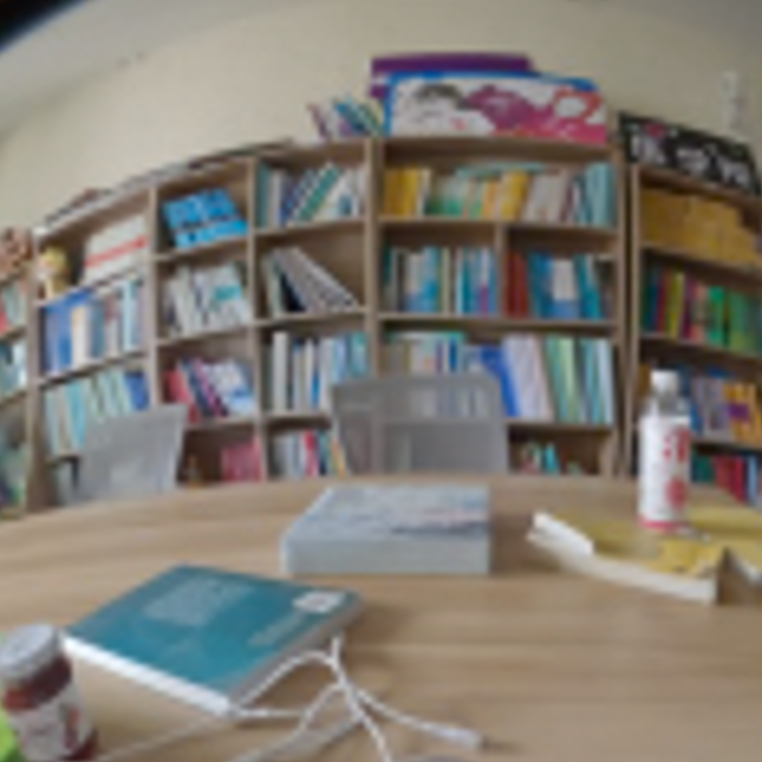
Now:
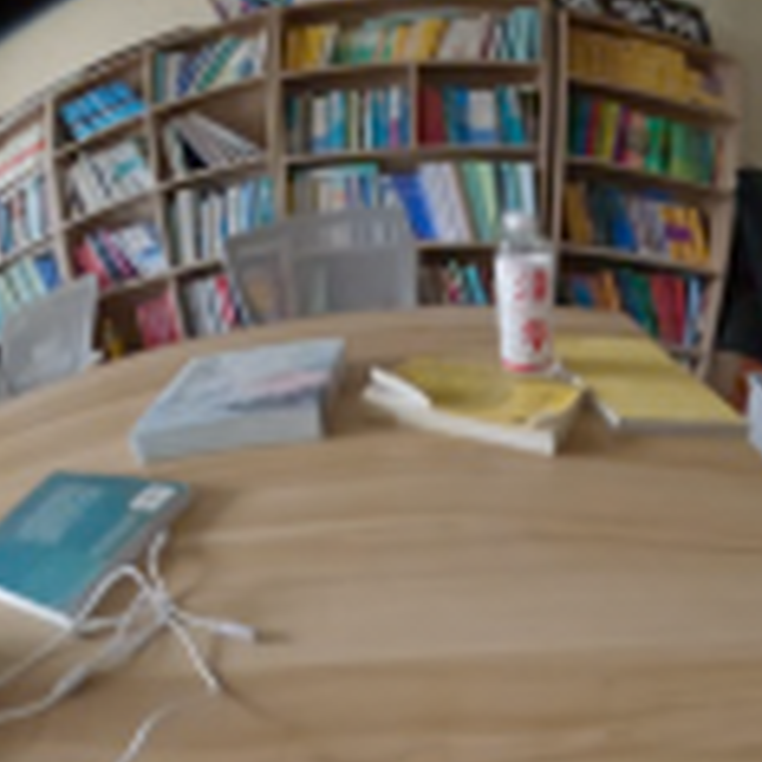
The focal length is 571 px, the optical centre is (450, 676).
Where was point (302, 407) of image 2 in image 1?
[473, 538]
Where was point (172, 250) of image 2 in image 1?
[264, 395]
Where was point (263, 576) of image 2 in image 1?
[466, 689]
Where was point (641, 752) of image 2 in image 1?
out of view
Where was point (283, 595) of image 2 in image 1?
[495, 709]
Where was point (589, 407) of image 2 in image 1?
[728, 563]
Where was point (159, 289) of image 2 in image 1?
[247, 434]
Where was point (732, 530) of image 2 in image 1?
out of view
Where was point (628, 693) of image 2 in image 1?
out of view
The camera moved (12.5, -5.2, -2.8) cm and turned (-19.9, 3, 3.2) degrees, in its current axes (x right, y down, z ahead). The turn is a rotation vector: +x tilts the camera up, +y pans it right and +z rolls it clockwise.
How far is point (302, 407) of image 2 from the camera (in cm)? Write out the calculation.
Same point in image 1: (473, 538)
Lens distortion: too large to triangulate
Depth by eye ≈ 49.4 cm
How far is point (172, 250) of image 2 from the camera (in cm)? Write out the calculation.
Same point in image 1: (264, 395)
Lens distortion: too large to triangulate
Depth by eye ≈ 125.8 cm
